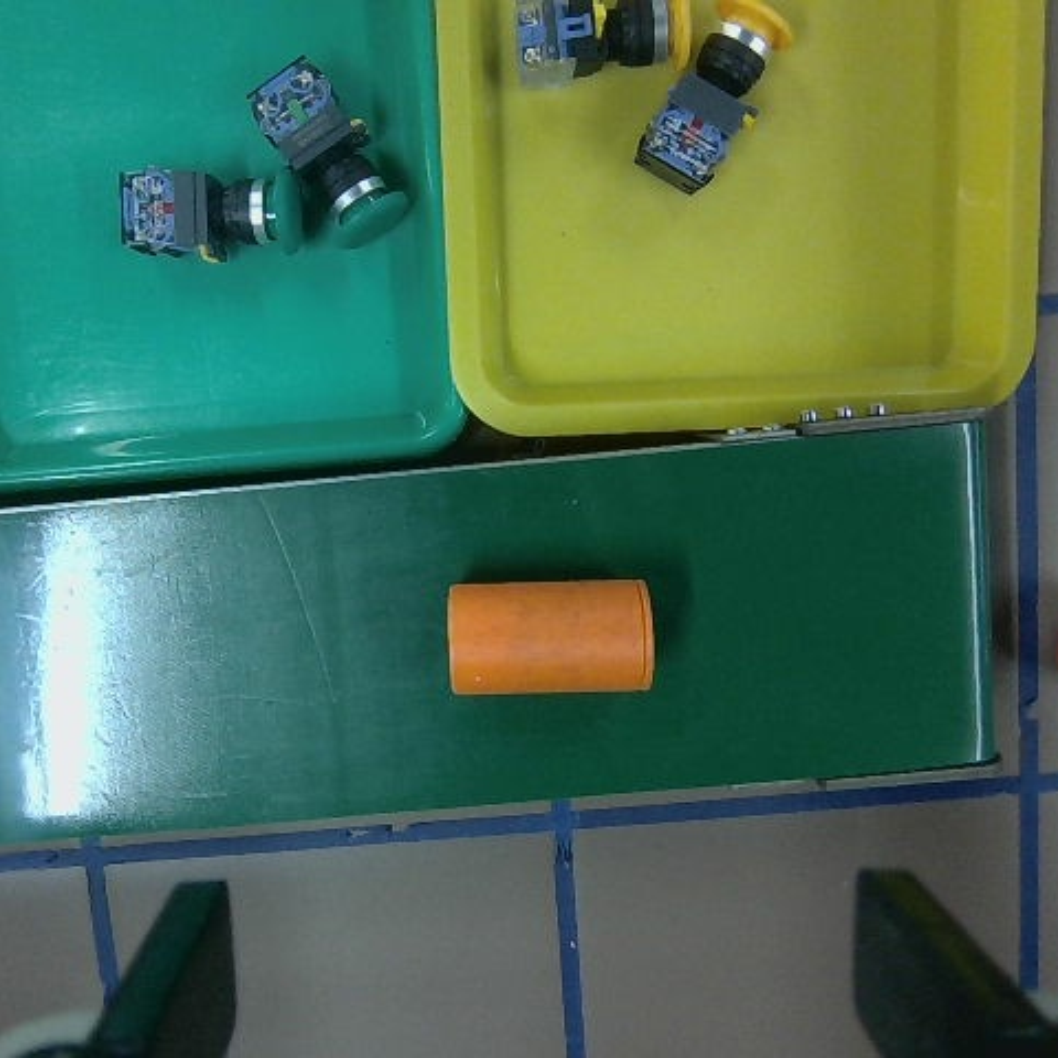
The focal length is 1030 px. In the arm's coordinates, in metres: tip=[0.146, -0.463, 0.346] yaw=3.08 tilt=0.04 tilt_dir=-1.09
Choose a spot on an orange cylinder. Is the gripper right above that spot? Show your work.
Orange cylinder: pixel (556, 638)
Where the gripper would land: (507, 626)
Error right in the image ≈ 0.020 m
Error up in the image ≈ -0.005 m
Image right, in the arm's axes = (cos(yaw), sin(yaw)) = (cos(3.08), sin(3.08)) = (-0.998, 0.062)
Image up, in the arm's axes = (-sin(yaw), cos(yaw)) = (-0.062, -0.998)
Move = error right × image right + error up × image up = 0.020 × (-0.998, 0.062) + (-0.005) × (-0.062, -0.998) = (-0.020, 0.006) m
Target = tip + move = (0.146, -0.463) + (-0.020, 0.006) = (0.126, -0.457) m
Length of the move = √((-0.020)² + 0.006²) = 0.021 m
Lined up (within 0.02 m)? 0.021 ≥ 0.02, so no
